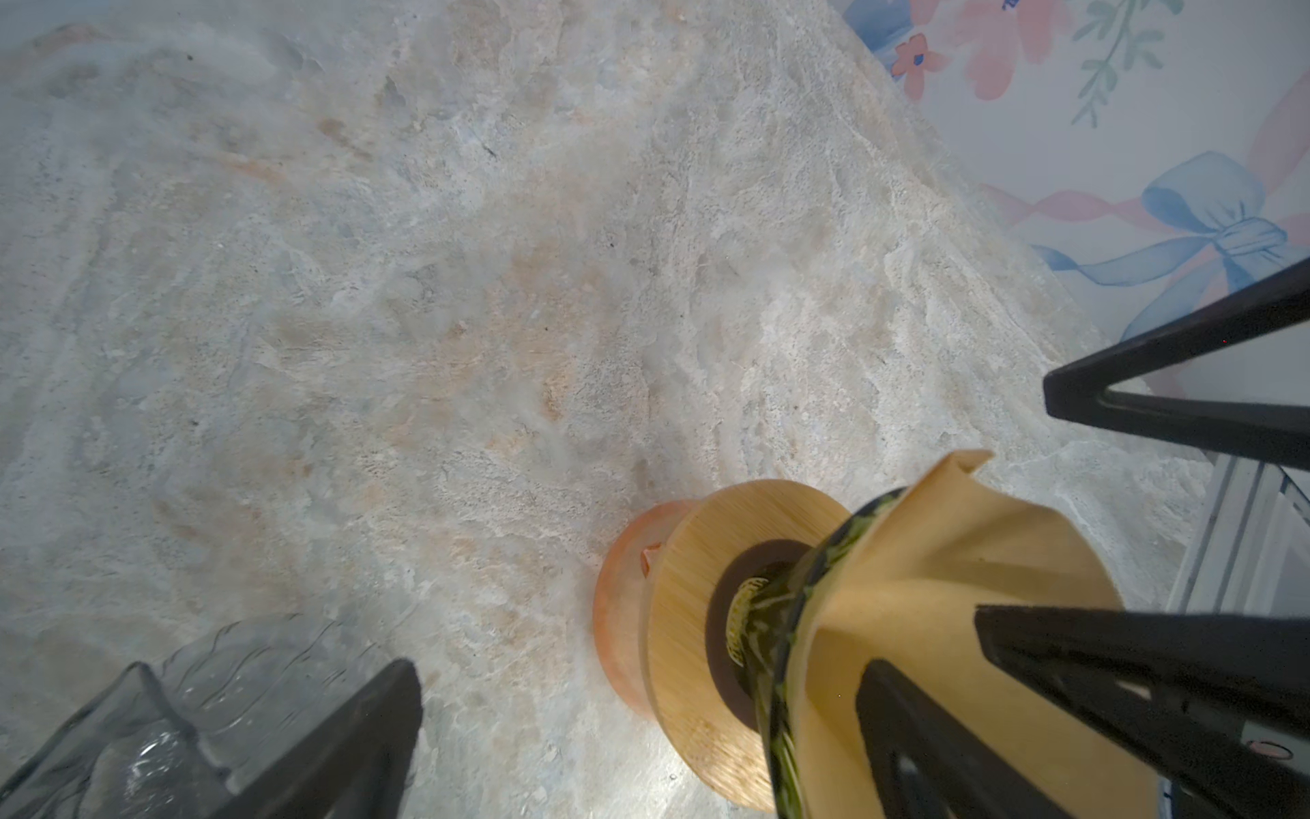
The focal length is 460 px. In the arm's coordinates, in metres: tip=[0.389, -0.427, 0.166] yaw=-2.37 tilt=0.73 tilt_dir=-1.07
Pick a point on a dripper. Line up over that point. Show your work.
Dripper: pixel (793, 639)
Spot straight below the gripper: (569, 595)
Offset right in the picture ≈ 0.028 m
Offset up in the picture ≈ 0.009 m (measured parallel to the ground, though from here the point appears below the landing spot)
Picture right, in the arm's axes = (cos(yaw), sin(yaw)) = (cos(-2.37), sin(-2.37)) = (-0.717, -0.697)
Picture up, in the arm's axes = (-sin(yaw), cos(yaw)) = (0.697, -0.717)
Move = offset right × picture right + offset up × picture up = 0.028 × (-0.717, -0.697) + 0.009 × (0.697, -0.717) = (-0.014, -0.026) m
New position = tip + move = (0.389, -0.427) + (-0.014, -0.026) = (0.375, -0.453) m
Length of the move = √((-0.014)² + (-0.026)²) = 0.030 m
Lined up to begin with (within 0.02 m)? 0.030 ≥ 0.02, so no
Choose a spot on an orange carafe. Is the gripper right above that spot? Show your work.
Orange carafe: pixel (616, 616)
Spot straight below the gripper: (569, 595)
Offset right in the picture ≈ 0.020 m
Offset up in the picture ≈ -0.007 m
Picture right, in the arm's axes = (cos(yaw), sin(yaw)) = (cos(-2.37), sin(-2.37)) = (-0.717, -0.697)
Picture up, in the arm's axes = (-sin(yaw), cos(yaw)) = (0.697, -0.717)
Move = offset right × picture right + offset up × picture up = 0.020 × (-0.717, -0.697) + (-0.007) × (0.697, -0.717) = (-0.019, -0.009) m
New position = tip + move = (0.389, -0.427) + (-0.019, -0.009) = (0.370, -0.436) m
Length of the move = √((-0.019)² + (-0.009)²) = 0.021 m
Lined up (within 0.02 m)? 0.021 ≥ 0.02, so no
